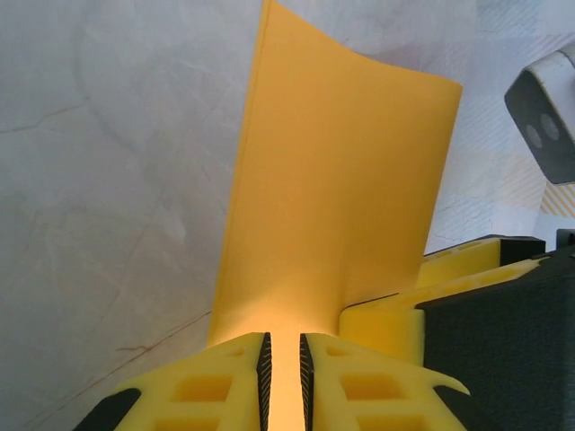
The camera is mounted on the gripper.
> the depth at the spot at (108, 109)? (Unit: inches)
around 2.5 in
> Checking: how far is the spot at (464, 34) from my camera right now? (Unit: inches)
around 6.6 in
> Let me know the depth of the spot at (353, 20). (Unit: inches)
around 4.2 in
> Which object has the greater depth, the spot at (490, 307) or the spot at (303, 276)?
the spot at (303, 276)
